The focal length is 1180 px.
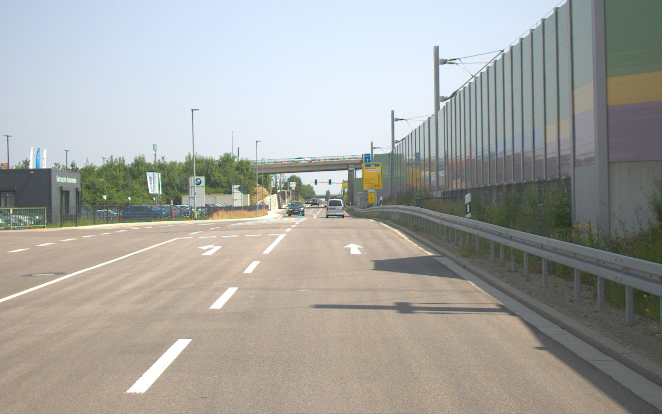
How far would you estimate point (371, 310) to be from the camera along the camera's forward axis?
49.2 feet

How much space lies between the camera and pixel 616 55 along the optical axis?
2099 centimetres

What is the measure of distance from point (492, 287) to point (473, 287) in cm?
30

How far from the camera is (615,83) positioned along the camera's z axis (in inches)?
828

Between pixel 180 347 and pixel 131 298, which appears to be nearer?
pixel 180 347

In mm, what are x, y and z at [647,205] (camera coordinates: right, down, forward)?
(5536, 41, 20524)

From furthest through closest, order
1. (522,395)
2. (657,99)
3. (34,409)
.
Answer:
1. (657,99)
2. (522,395)
3. (34,409)

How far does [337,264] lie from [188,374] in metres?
13.6

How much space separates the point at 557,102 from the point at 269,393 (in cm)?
2642

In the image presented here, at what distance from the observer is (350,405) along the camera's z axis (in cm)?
843

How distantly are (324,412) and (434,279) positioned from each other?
11.8 metres

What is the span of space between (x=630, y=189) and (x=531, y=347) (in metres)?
9.92

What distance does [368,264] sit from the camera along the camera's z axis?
917 inches

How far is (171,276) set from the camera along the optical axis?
67.6ft

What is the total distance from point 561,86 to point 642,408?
84.5 ft

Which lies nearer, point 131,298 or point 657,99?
point 131,298

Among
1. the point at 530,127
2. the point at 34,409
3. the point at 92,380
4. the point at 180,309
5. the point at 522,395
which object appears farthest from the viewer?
the point at 530,127

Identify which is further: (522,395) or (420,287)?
(420,287)

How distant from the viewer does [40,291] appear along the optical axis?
60.9 ft

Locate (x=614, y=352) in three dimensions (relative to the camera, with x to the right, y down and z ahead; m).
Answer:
(2.70, 1.40, 11.17)

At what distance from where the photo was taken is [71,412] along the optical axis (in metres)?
8.20

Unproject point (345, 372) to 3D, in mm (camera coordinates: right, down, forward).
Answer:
(142, 1413, 9909)

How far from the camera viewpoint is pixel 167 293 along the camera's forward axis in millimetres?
17430
